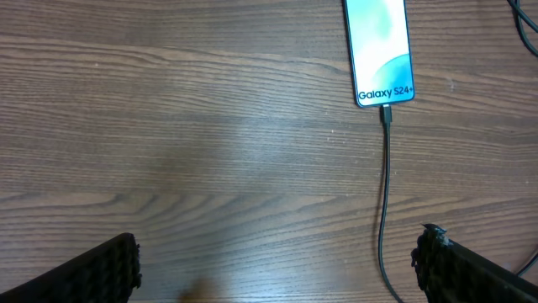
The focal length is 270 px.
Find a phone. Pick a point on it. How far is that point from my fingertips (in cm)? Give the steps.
Where the fingertips would meet: pixel (266, 248), depth ~ 9.5 cm
Phone: pixel (378, 34), depth ~ 32.5 cm
Ahead = object depth - fingertip depth = 32.5 - 9.5 = 23.0 cm
Right of the fingertips ~ 13.1 cm
Down from the fingertips ~ -17.5 cm
Distance = sqrt(ahead**2 + right**2 + down**2) = sqrt(23.0**2 + 13.1**2 + (-17.5)**2) = 31.7 cm
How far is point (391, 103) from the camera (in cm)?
33.3
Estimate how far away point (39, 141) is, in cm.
29.0
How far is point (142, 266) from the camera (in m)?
0.310
